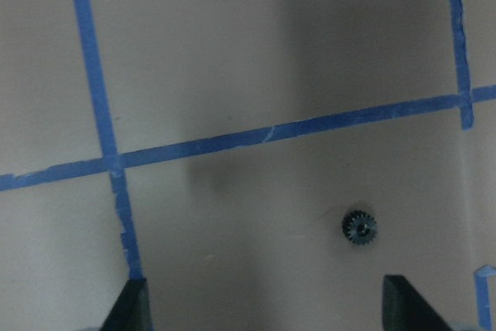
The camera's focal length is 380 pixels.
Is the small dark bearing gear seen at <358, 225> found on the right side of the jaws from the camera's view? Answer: Yes.
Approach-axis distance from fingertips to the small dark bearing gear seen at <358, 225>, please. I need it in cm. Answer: About 10.5 cm, forward only.
